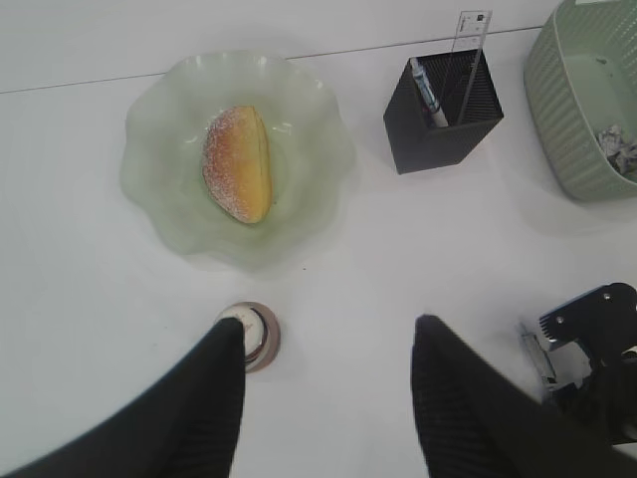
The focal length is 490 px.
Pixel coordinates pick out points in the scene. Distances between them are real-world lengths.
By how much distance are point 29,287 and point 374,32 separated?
45.6cm

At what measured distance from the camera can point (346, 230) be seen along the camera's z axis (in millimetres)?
508

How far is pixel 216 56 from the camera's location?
48.9 centimetres

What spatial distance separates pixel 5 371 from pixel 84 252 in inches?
4.90

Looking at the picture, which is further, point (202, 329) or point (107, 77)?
point (107, 77)

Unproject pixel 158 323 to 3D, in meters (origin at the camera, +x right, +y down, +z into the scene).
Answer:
(-0.153, 0.095, 0.469)

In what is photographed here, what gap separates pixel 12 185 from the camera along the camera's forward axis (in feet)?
1.625

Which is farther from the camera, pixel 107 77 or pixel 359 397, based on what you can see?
pixel 107 77

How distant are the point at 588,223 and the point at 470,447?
0.523 metres

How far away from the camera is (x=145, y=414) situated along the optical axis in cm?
7.7

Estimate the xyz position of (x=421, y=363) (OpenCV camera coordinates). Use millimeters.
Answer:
(23, 31, 109)

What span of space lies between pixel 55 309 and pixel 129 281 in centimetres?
7.1

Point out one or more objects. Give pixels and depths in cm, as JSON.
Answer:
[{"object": "basket", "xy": [566, 110], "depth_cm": 48.1}]

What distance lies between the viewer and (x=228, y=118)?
46.7cm

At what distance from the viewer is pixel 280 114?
1.709ft

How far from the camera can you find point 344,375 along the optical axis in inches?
18.42

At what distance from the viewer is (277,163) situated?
51.8 cm
